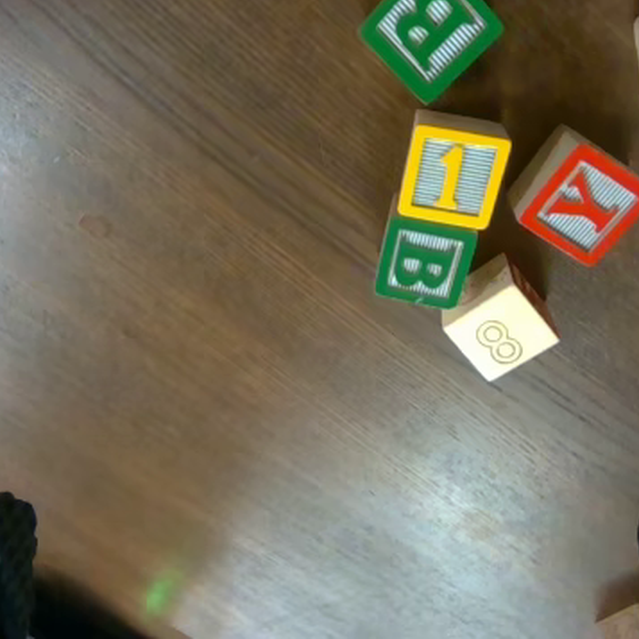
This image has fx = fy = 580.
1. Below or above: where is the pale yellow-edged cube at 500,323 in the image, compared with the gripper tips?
The pale yellow-edged cube at 500,323 appears above the gripper tips in the image.
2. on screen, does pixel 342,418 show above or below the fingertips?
Pixel 342,418 appears above the fingertips in the frame.
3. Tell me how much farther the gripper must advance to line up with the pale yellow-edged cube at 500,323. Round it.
Estimated 11 centimeters.
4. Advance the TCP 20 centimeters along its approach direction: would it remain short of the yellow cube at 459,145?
No.
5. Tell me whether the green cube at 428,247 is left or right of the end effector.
I'd say right.
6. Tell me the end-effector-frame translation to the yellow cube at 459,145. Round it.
Go 4 centimeters right, 4 centimeters up and 11 centimeters forward.
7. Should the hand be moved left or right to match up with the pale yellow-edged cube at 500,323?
Going by the photo, right.
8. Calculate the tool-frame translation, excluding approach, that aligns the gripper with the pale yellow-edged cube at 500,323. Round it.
It's 6 centimeters right and 2 centimeters down.
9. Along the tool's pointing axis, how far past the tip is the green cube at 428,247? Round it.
The green cube at 428,247 is 12 centimeters ahead.
